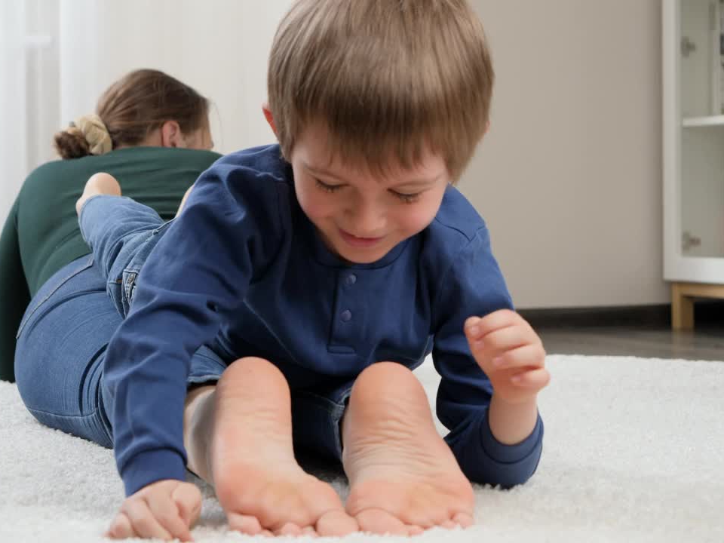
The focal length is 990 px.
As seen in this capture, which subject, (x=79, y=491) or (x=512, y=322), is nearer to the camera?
(x=512, y=322)

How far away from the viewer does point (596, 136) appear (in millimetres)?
2479

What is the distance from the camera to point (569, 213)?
2.47 meters

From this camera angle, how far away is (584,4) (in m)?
2.43

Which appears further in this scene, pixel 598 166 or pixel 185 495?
pixel 598 166

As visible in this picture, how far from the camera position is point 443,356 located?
84 cm

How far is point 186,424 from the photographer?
744 millimetres

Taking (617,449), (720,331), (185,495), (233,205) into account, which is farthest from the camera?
(720,331)

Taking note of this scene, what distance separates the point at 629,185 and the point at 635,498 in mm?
1856

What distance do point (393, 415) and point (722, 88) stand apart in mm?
1852

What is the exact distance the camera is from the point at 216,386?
0.76 meters

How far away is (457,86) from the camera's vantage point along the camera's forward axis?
69cm

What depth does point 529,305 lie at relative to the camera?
243 centimetres

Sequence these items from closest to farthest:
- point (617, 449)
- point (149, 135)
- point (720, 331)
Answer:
point (617, 449), point (149, 135), point (720, 331)

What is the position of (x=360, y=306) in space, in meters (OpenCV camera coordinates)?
(0.00, 0.03, 0.80)

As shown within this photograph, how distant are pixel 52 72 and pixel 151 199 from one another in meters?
1.05

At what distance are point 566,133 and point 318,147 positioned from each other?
73.6 inches

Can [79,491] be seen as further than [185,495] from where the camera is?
Yes

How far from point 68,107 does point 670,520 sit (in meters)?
1.94

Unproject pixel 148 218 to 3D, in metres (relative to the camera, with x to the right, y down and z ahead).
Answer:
(-0.25, -0.06, 1.16)

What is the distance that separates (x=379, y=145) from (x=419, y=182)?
0.05 metres

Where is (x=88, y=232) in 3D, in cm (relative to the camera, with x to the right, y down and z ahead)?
(-33, -5, 118)

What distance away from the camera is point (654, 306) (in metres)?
2.53
